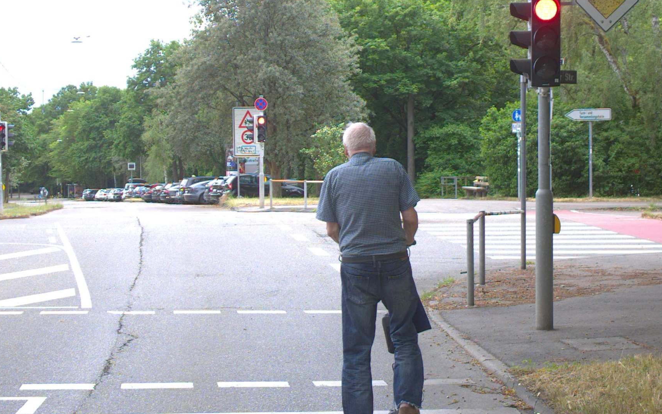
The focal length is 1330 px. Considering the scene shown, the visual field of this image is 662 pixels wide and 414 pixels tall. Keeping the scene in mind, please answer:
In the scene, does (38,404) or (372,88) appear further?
(372,88)

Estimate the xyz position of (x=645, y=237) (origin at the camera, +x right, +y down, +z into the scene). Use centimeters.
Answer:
(640, 61, 2702)

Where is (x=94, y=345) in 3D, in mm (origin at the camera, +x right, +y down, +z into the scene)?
(-2105, 1219, 11803)

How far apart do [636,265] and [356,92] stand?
1309 inches

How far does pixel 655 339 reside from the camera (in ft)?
37.8

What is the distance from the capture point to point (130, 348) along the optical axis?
11.8 m

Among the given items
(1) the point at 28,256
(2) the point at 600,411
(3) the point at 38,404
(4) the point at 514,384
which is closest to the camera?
(2) the point at 600,411

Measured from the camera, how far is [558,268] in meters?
20.1

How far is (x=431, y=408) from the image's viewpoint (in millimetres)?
8004

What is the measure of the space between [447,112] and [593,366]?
5164 cm

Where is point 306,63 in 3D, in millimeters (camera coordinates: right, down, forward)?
(-921, -5497, 51084)

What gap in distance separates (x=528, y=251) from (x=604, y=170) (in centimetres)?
2109

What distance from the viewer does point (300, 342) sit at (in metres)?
12.1

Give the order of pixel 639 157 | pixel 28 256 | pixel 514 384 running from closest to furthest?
pixel 514 384 < pixel 28 256 < pixel 639 157

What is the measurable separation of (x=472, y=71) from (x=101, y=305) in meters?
47.8

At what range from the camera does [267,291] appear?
655 inches

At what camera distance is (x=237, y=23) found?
168 ft

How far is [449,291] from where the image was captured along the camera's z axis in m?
16.9

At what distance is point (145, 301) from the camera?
15.4 meters

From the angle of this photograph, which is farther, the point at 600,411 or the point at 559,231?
the point at 559,231

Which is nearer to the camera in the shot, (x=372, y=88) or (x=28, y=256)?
(x=28, y=256)

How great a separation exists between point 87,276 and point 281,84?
109 ft

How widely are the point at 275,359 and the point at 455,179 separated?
4860 centimetres
